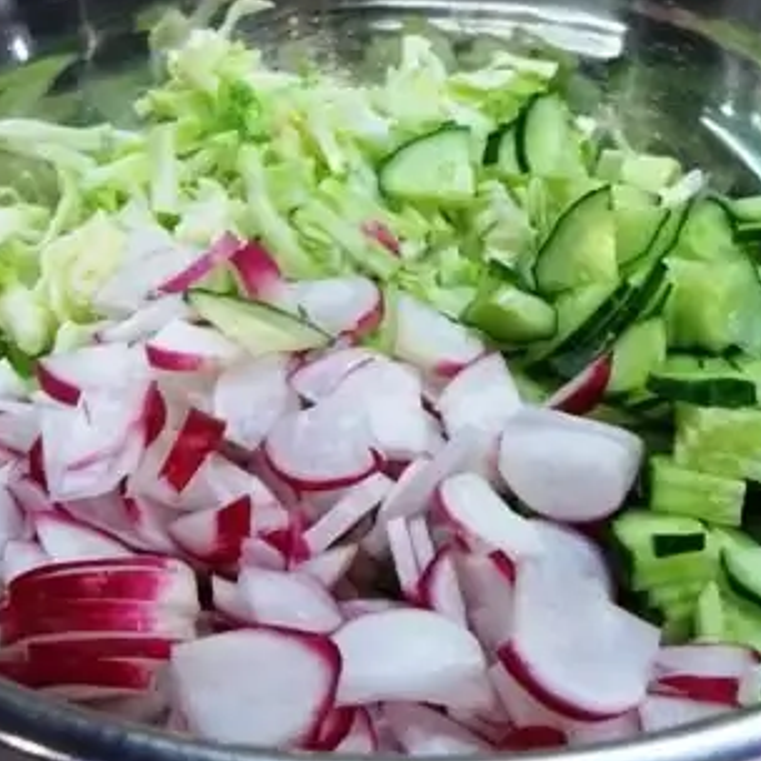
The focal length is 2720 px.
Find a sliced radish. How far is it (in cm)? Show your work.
Location: (256, 687)
Endpoints: (173, 687), (339, 682)
Apparent size = sqrt((339 - 173)^2 + (687 - 682)^2) = 166 px
Real size: about 2.4 cm
Depth = focal length * real size / apparent size = 2720 * 2.4 / 166 = 39.3 cm
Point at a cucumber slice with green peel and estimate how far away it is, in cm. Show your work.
Location: (256, 324)
Endpoints: (188, 301), (321, 346)
Apparent size = sqrt((321 - 188)^2 + (346 - 301)^2) = 140 px
Real size: about 2.4 cm
Depth = focal length * real size / apparent size = 2720 * 2.4 / 140 = 46.6 cm
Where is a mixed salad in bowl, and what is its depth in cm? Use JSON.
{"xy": [379, 396], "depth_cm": 45.3}
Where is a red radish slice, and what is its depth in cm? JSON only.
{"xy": [93, 619], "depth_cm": 41.6}
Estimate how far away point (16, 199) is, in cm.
51.5
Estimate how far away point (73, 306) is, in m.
0.48
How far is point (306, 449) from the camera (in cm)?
44.5
